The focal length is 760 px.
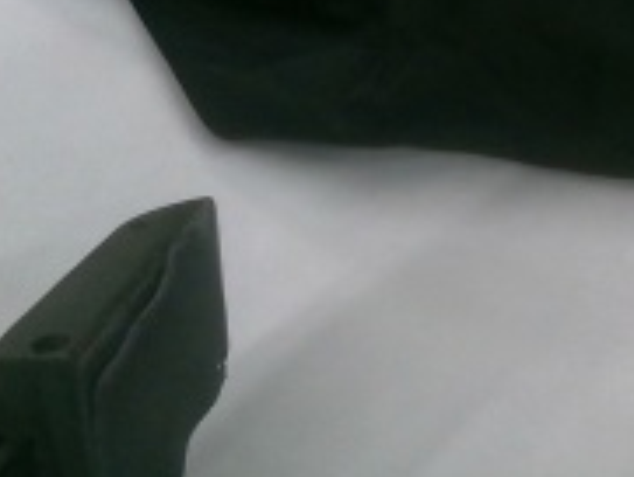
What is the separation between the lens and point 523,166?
0.156 meters

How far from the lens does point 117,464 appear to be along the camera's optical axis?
0.070 meters

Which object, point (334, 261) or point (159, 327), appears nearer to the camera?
point (159, 327)

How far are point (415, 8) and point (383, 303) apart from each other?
6.7 centimetres

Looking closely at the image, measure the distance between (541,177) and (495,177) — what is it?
0.010 m

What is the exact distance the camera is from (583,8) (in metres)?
0.165

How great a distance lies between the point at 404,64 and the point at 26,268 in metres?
0.081

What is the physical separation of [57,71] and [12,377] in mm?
103

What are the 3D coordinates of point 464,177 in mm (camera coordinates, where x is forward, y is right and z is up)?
(154, 30, 13)

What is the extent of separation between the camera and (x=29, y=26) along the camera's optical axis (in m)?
0.160

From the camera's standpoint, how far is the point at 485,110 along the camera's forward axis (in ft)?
0.506

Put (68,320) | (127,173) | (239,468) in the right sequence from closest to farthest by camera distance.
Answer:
1. (68,320)
2. (239,468)
3. (127,173)

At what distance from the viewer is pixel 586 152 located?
15.4 cm

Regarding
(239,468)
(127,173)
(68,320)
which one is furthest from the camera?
(127,173)

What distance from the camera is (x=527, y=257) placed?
147 mm

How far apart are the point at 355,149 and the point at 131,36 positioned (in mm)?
52

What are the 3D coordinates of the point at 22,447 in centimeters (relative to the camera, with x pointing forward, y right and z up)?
(6.7, -2.4, -1.7)

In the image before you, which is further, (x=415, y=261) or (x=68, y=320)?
(x=415, y=261)

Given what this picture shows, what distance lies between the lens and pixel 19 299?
13.3 centimetres

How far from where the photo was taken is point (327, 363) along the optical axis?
133 mm

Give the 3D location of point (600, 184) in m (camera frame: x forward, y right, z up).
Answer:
(0.155, 0.061, 0.011)

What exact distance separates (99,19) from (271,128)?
0.044 meters

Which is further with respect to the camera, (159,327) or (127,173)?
(127,173)
